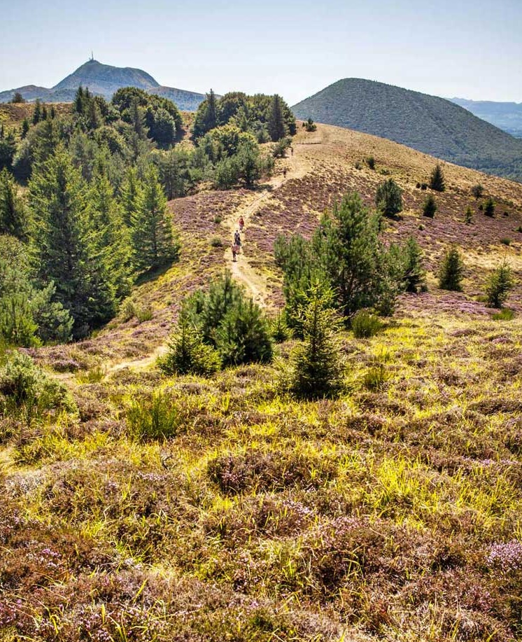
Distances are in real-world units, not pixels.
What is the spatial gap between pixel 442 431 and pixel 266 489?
3205mm

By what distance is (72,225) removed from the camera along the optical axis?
1179 inches

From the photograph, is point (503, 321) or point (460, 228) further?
point (460, 228)

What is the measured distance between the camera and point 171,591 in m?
2.82

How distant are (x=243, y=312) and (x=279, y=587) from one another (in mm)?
9060

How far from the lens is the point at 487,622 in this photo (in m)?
2.70

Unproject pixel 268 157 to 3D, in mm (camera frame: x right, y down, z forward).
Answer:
(1402, -32184, 69623)

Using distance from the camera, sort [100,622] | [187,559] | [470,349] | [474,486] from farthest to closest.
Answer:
[470,349] → [474,486] → [187,559] → [100,622]

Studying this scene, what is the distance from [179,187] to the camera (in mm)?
69651

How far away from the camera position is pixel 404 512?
395 centimetres

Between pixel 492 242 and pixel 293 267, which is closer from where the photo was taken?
pixel 293 267

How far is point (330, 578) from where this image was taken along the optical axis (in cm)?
312

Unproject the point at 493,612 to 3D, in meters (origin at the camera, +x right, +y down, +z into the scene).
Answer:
(1.87, 2.34, 2.82)

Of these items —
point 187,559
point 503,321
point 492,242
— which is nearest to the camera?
point 187,559

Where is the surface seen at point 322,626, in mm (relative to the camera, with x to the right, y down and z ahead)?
(466, 2309, 2618)

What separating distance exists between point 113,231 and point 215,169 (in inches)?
1373

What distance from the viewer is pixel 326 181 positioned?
68663mm

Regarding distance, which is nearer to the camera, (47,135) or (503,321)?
(503,321)

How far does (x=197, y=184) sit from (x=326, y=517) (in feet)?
251

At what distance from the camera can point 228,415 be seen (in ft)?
21.0

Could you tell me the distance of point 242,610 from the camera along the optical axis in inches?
106

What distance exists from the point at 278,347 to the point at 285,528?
28.7 feet

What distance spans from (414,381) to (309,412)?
3.08 m
